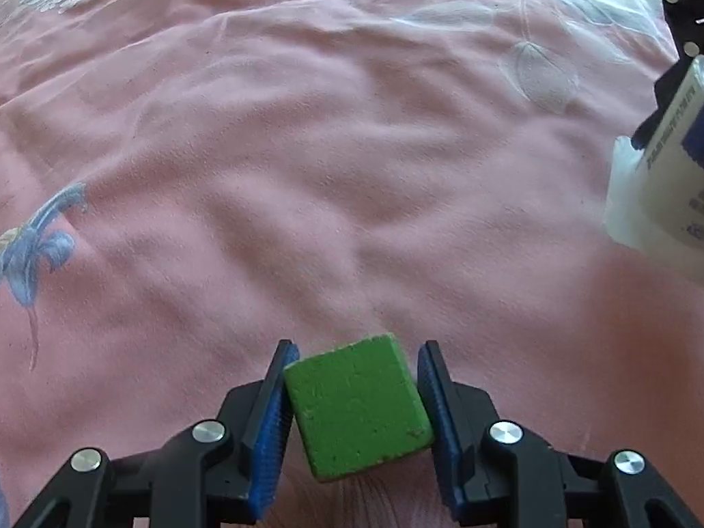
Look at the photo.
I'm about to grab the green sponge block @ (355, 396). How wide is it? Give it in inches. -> 1.1 inches
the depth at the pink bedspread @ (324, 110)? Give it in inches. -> 7.6 inches
